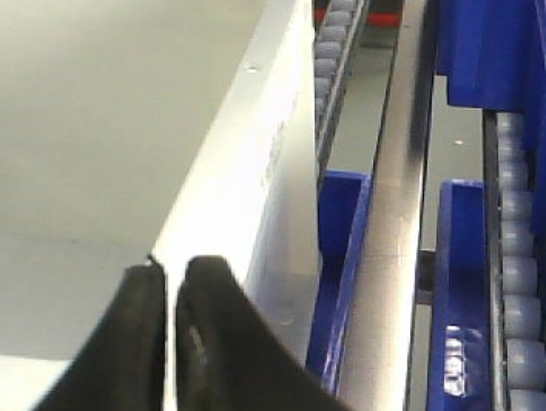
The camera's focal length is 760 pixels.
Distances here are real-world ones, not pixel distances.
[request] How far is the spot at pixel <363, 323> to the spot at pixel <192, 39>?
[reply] In the real scene, the spot at pixel <363, 323> and the spot at pixel <192, 39> are separated by 18 cm, point to point.
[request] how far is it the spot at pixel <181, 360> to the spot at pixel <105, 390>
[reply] A string stretched from the spot at pixel <181, 360> to the spot at pixel <105, 390> would measure 2 cm.
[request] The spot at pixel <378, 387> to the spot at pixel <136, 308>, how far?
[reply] The spot at pixel <378, 387> and the spot at pixel <136, 308> sit about 31 cm from each other.
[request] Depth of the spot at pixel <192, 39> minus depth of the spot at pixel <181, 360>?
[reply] Depth-wise, the spot at pixel <192, 39> exceeds the spot at pixel <181, 360> by 29 cm.
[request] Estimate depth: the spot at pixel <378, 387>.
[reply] In camera coordinates, the spot at pixel <378, 387> has a depth of 40 cm.
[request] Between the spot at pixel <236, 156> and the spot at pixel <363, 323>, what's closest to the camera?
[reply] Of the spot at pixel <236, 156> and the spot at pixel <363, 323>, nearest the camera position is the spot at pixel <236, 156>.
